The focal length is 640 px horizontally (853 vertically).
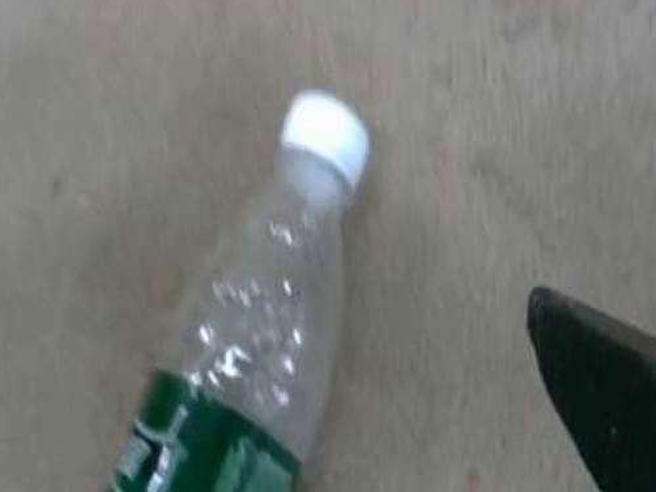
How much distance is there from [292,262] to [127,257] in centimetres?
8.0

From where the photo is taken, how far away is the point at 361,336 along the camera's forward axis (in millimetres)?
235

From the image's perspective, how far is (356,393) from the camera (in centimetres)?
23.0

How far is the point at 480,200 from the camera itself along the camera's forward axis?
24.5cm

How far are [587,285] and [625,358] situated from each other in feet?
0.451

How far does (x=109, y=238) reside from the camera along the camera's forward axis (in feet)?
0.824

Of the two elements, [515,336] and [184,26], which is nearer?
[515,336]

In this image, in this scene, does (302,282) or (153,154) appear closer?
(302,282)

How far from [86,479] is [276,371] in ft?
0.290

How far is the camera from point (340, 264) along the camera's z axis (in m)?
0.225

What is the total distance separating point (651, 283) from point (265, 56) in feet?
0.493

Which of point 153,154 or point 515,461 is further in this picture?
point 153,154

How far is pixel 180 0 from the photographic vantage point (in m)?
0.276

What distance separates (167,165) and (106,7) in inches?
2.64

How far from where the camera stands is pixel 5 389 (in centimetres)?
23.8

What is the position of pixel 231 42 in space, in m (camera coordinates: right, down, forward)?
(-0.040, -0.063, 0.269)

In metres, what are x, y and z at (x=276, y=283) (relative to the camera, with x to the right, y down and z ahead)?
(-0.016, 0.009, 0.202)

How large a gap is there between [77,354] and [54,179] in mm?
59

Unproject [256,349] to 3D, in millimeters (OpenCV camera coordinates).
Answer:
(-22, 24, 195)

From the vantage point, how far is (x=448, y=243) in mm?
242

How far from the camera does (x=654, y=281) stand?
0.770 feet
